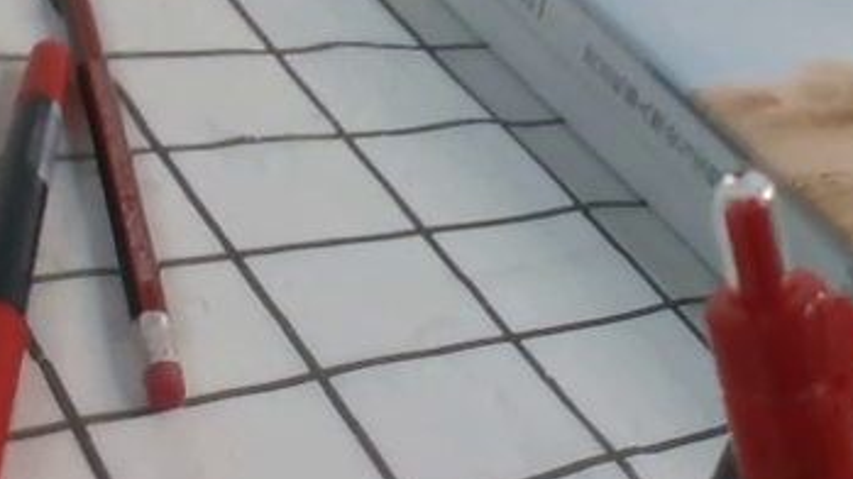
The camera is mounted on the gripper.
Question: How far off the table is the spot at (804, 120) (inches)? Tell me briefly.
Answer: The spot at (804, 120) is 1.4 in above the table.

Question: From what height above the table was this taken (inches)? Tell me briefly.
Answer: The camera is 7.6 in above the table.

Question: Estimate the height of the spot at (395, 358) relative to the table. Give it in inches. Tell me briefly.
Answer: Relative to the table, the height of the spot at (395, 358) is 0.0 in.

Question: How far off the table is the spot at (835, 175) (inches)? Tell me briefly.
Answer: Relative to the table, the height of the spot at (835, 175) is 1.4 in.

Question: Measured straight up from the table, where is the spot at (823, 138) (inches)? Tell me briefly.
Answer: Relative to the table, the height of the spot at (823, 138) is 1.4 in.

